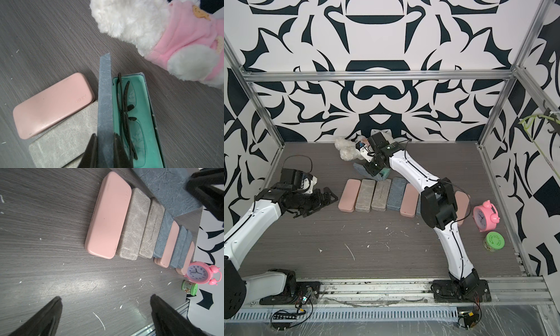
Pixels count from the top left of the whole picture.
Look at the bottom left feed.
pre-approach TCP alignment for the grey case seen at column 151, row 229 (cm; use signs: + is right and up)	(13, 1)
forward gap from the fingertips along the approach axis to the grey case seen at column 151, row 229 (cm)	20
